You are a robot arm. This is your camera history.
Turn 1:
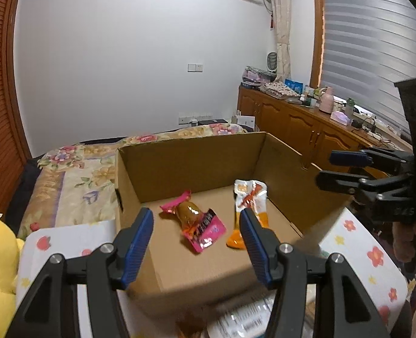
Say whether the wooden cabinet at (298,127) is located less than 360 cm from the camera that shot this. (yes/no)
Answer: Yes.
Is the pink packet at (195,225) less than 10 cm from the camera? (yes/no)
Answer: No.
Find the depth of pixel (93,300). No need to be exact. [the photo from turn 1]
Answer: Roughly 4 cm.
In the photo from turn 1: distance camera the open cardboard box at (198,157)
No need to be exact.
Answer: Roughly 35 cm.
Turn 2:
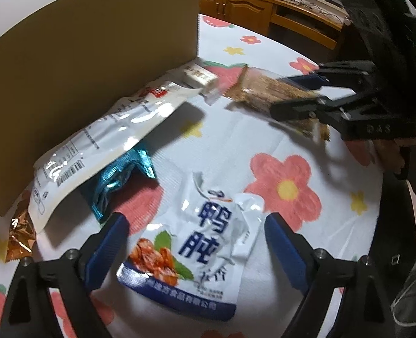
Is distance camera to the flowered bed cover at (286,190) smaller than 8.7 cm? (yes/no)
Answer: No.
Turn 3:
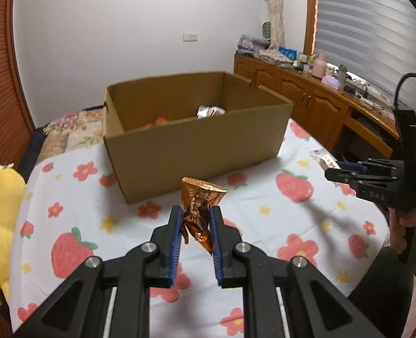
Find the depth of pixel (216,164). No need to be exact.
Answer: Roughly 28 cm.
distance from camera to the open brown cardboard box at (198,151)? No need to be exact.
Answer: Roughly 25 cm.
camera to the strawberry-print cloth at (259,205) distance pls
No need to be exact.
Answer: Roughly 28 cm.
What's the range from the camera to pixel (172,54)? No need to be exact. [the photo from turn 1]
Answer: Roughly 157 cm.
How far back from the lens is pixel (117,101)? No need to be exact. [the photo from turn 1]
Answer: Roughly 159 cm.
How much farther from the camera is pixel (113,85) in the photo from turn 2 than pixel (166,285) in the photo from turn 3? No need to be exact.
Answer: 8 cm.
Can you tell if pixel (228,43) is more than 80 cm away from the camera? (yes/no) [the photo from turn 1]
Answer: Yes.
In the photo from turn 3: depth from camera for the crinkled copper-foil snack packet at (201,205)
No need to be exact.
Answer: Roughly 12 cm.
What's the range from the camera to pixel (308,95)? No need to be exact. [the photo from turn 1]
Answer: Roughly 156 cm.
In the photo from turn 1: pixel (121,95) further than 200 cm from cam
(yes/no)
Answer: No.
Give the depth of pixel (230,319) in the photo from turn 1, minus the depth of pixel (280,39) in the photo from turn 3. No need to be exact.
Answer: -141 cm.
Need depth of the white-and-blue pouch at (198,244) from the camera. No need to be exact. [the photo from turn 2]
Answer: Roughly 10 cm.
